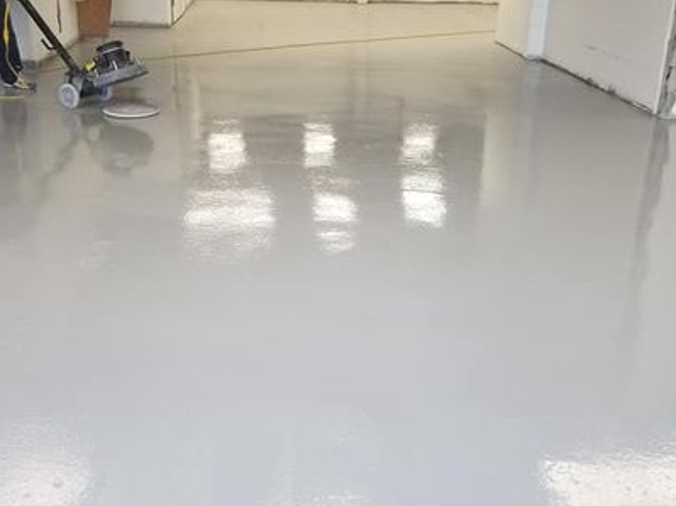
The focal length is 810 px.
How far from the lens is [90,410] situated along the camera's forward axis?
84.2 inches

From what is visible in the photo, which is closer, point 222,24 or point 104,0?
point 104,0

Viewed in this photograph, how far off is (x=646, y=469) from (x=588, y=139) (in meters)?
3.31

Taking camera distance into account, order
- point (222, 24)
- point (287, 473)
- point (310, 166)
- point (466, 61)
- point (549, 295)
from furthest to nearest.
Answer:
point (222, 24), point (466, 61), point (310, 166), point (549, 295), point (287, 473)

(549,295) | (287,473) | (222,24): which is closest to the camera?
(287,473)

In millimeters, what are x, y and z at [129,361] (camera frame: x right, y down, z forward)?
(-606, 316, 2372)

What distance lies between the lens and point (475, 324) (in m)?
2.64

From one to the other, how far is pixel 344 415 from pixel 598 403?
707 millimetres

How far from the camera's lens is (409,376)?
7.65 feet

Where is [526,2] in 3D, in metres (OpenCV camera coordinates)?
(1.85, -2.47, 7.92)

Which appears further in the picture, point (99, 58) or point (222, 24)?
point (222, 24)

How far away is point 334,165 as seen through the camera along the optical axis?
4.33m

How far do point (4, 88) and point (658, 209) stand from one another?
4447 millimetres

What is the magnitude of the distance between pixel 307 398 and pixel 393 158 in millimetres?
2498

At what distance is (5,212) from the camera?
3496mm

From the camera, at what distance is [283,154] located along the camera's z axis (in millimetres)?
4469

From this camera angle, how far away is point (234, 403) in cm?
218

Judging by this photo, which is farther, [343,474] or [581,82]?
[581,82]

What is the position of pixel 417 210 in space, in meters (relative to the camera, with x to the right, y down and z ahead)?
(0.36, -0.19, 3.67)

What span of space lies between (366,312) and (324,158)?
1881 mm

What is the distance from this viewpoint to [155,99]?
5674 mm

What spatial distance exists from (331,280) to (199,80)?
3.88 metres

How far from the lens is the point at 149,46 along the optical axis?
7.93 meters
